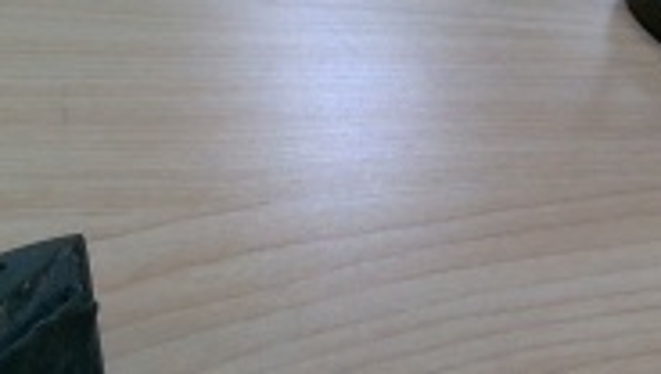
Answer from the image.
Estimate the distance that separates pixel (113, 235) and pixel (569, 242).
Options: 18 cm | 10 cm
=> 10 cm
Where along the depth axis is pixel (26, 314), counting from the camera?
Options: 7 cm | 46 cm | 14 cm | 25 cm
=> 7 cm
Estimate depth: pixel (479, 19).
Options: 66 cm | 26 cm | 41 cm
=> 26 cm
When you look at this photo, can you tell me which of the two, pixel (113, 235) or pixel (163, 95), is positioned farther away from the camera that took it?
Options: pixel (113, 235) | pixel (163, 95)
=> pixel (163, 95)
